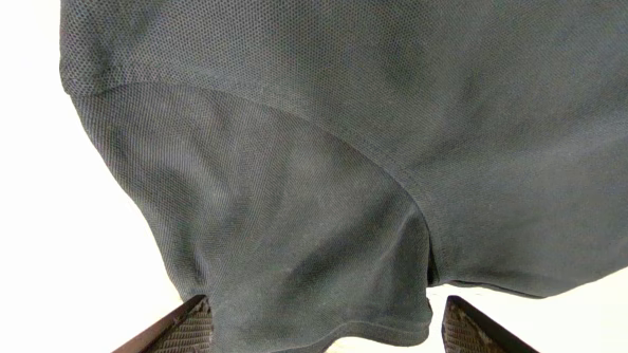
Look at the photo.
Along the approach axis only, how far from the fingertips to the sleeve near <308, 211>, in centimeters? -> 6.9
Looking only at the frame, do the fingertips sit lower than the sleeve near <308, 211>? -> Yes
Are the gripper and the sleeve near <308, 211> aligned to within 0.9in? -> Yes
